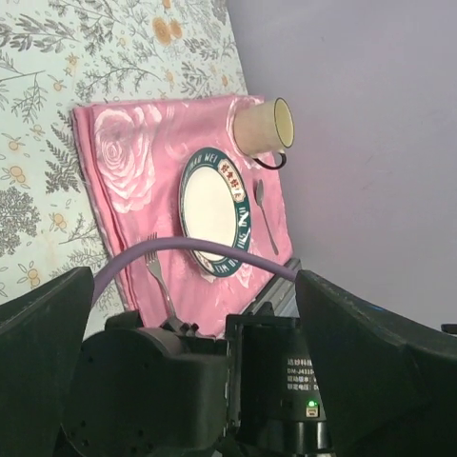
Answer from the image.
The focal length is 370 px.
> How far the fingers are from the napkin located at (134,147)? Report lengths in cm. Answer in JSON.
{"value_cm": 34}
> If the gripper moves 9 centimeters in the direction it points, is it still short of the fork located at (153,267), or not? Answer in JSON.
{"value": true}
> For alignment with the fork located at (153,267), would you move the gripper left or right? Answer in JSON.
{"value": "left"}
